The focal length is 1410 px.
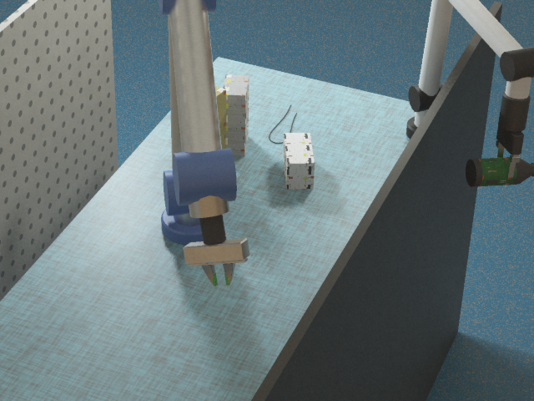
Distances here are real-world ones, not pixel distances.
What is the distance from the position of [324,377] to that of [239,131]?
2.987 feet

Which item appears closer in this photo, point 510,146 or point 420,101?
point 510,146

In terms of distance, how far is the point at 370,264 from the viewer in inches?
107.54

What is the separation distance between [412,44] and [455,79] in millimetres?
2248

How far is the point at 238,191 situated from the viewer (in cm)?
327.9

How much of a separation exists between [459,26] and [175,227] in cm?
260.9

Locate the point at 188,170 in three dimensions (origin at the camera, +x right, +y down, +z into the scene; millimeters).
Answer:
(-144, -56, 2602)

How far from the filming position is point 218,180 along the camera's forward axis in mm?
2610

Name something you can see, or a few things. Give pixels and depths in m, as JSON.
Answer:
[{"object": "box", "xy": [237, 113], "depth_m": 3.324}]

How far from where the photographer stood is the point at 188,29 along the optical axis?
275.1cm

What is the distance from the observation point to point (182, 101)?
2.697 m

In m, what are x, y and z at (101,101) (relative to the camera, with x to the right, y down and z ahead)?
(-0.461, -0.275, 3.931)

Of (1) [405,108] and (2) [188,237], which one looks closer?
(2) [188,237]

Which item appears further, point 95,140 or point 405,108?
point 95,140

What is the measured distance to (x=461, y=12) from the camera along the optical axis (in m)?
3.132

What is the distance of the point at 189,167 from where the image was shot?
2605 mm

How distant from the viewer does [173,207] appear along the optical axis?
3.056 metres

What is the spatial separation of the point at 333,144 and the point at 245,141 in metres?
0.221
